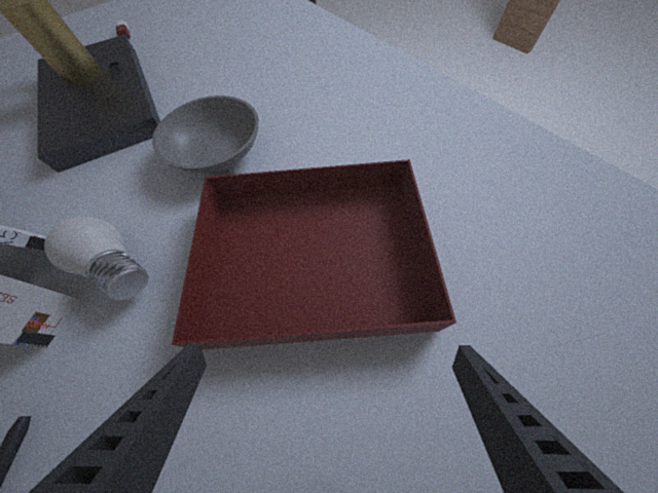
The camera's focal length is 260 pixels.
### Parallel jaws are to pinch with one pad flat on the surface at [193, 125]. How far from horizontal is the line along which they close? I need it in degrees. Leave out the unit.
43

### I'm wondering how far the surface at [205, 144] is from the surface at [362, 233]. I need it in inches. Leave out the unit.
7

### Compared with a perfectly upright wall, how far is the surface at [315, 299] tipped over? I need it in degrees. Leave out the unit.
90

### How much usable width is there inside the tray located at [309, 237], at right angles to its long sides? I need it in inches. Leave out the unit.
5

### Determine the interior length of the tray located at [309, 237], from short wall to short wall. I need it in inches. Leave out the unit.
6

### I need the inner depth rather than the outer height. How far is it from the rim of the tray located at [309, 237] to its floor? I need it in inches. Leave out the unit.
1

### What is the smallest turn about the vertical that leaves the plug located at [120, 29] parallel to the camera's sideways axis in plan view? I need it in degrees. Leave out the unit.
68

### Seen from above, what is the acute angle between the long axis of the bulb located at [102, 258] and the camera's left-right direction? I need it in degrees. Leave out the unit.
35

